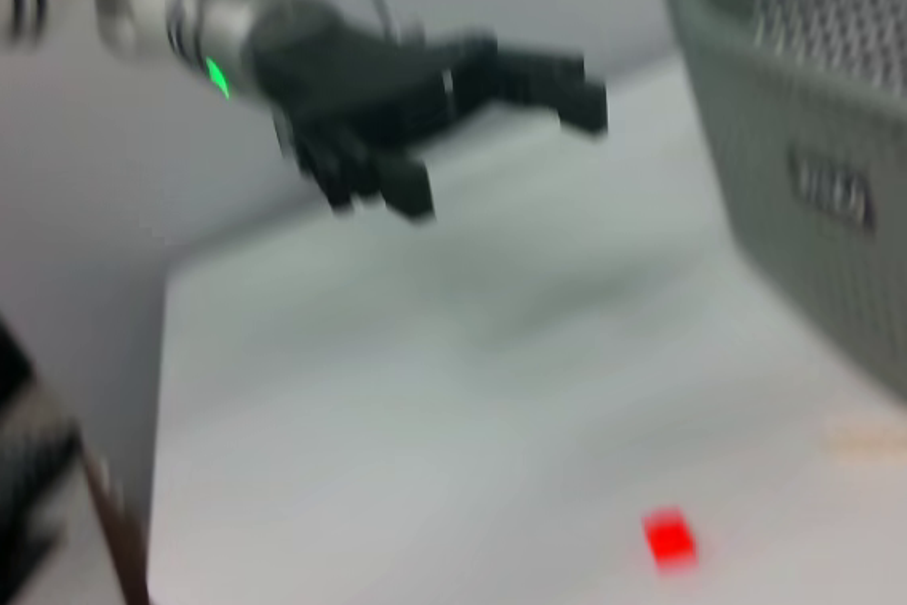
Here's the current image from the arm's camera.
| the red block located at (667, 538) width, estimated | 0.017 meters |
